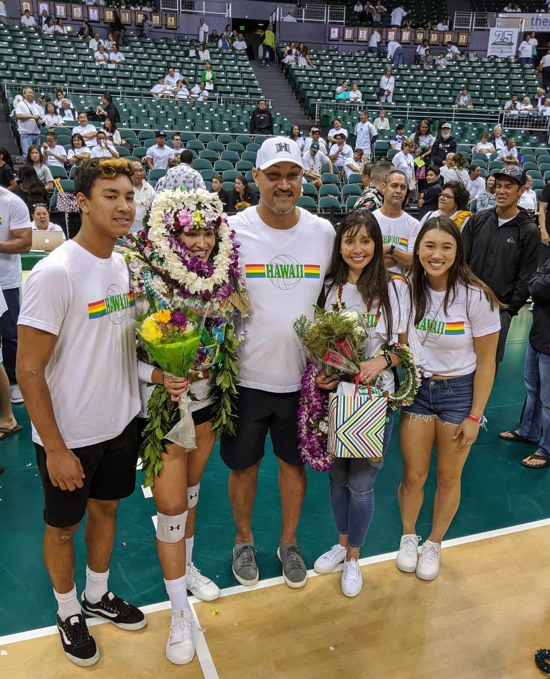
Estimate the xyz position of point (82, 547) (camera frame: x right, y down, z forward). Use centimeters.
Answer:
(-98, 106, 276)

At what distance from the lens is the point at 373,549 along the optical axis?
286 cm

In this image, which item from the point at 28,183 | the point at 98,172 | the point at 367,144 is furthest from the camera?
the point at 367,144

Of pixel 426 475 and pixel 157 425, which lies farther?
pixel 426 475

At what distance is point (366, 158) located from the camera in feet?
40.3

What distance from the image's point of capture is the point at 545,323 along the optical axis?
3510 mm

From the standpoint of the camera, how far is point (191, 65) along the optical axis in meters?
15.3

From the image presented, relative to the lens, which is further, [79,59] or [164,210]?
[79,59]

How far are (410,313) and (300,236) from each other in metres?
0.62

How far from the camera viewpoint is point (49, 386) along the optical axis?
1931mm

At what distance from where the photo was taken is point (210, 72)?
47.8 feet

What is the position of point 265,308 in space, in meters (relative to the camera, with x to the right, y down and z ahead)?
(-0.04, -0.13, 2.31)

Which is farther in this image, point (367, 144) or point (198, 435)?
point (367, 144)

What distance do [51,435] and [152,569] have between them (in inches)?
44.6

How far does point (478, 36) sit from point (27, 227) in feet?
78.1

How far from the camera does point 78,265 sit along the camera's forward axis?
1.87 meters

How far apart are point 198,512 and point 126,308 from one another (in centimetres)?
155

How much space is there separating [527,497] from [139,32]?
1963cm

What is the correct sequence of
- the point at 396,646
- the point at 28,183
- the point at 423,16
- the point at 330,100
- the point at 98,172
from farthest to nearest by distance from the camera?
1. the point at 423,16
2. the point at 330,100
3. the point at 28,183
4. the point at 396,646
5. the point at 98,172

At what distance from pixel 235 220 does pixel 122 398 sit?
0.92 meters

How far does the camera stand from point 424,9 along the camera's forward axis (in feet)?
75.2

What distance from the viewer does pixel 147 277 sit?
2.02 metres

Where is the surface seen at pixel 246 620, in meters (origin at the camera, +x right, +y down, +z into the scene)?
(-0.12, 1.23, 2.37)
